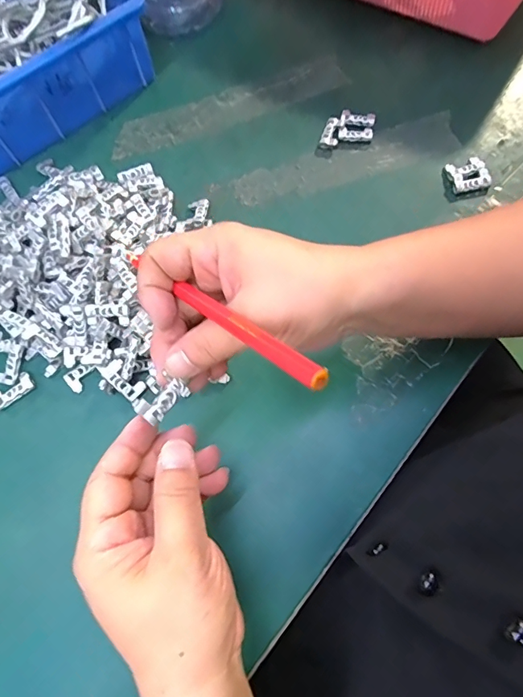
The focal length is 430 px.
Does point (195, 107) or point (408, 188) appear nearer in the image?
point (408, 188)

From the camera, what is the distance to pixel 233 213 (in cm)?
36.7

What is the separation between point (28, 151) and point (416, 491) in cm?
42.4

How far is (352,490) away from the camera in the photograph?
28.6cm

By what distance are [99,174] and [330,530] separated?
34.9 centimetres

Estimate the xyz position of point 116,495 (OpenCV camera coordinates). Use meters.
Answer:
(-0.069, 0.070, 0.207)

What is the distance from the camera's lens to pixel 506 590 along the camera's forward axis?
168 millimetres

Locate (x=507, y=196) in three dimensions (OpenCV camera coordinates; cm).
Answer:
(20.5, -12.7, 35.9)

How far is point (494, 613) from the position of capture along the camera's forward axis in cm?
16.5

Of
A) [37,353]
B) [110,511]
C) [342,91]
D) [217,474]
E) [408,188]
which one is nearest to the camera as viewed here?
[110,511]

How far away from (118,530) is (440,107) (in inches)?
16.72

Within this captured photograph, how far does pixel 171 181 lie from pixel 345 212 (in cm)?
15.3

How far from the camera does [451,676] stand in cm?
16.1

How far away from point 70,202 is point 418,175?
0.28m

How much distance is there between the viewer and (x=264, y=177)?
1.251 feet

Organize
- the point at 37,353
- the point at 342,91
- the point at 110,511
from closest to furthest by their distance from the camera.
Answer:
the point at 110,511 < the point at 37,353 < the point at 342,91

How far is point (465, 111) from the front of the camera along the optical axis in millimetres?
392

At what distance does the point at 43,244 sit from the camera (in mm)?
328

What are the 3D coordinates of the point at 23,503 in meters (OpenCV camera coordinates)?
(-0.162, 0.106, 0.298)

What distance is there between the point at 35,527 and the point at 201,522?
165mm

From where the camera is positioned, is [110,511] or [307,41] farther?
[307,41]

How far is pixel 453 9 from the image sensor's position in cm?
39.7

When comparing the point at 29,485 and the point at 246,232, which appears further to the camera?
the point at 29,485
